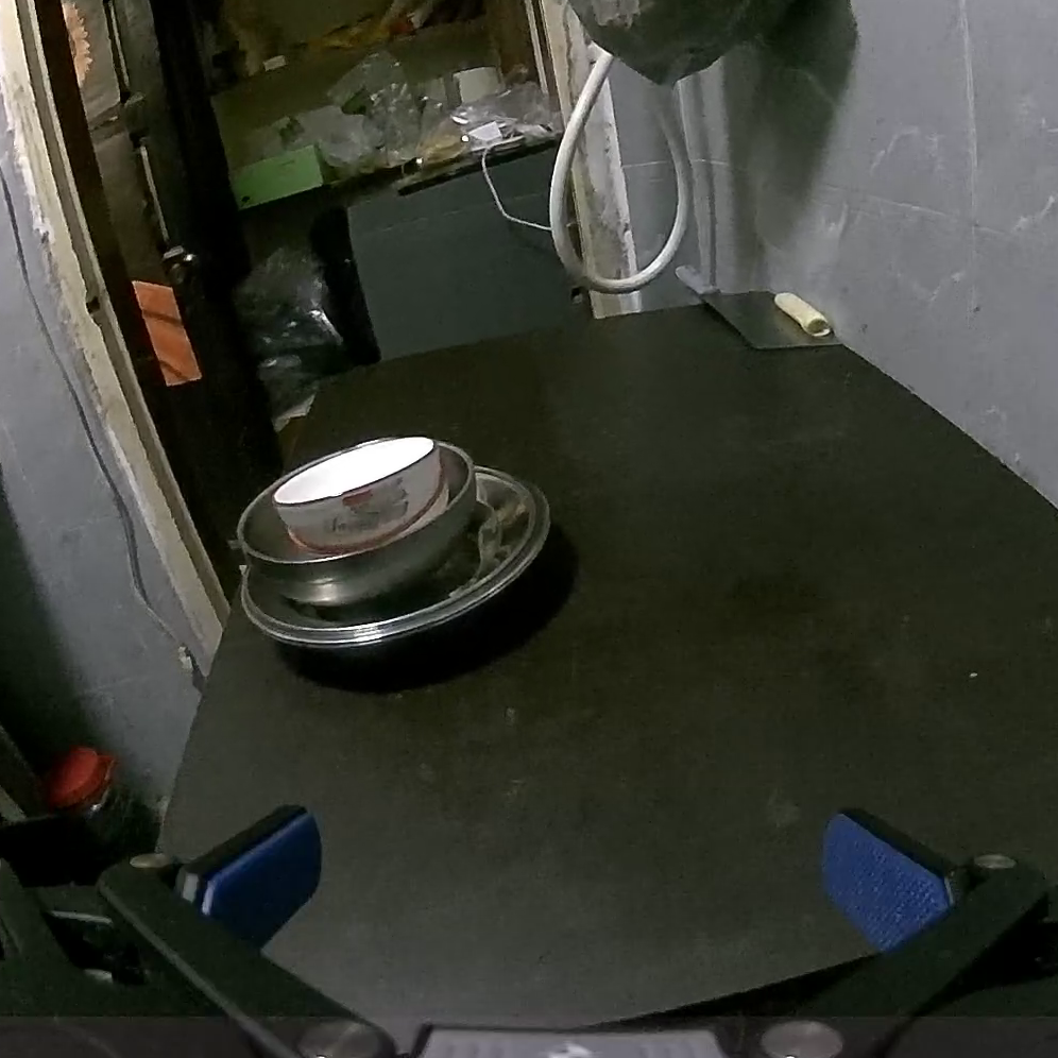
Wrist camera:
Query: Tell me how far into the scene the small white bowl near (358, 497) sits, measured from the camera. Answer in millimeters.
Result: 358 mm
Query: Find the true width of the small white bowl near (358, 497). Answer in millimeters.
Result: 81 mm
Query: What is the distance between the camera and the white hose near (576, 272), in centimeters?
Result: 87.3 cm
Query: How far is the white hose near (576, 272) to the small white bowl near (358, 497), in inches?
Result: 25.0 in
